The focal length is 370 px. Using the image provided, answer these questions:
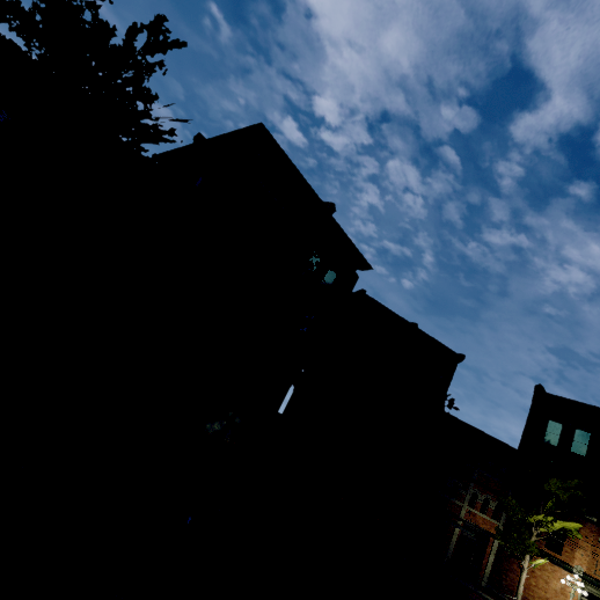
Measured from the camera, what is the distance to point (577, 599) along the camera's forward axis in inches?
897

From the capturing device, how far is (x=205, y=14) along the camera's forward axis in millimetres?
74684

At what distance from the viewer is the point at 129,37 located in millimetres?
7385

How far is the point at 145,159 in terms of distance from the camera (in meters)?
9.26

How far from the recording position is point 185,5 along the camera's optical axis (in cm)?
7298

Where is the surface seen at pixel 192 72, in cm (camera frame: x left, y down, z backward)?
(2170, -4679, -7786)

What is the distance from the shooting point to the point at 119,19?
229 feet

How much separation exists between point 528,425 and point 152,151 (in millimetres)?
81813

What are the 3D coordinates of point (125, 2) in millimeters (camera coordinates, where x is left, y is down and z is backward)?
(31322, -53891, -69386)

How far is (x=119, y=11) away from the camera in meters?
69.5

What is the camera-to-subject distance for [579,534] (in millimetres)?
22650

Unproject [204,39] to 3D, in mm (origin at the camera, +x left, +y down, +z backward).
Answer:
(18999, -52592, -76507)

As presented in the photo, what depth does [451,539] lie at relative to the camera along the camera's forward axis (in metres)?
26.1
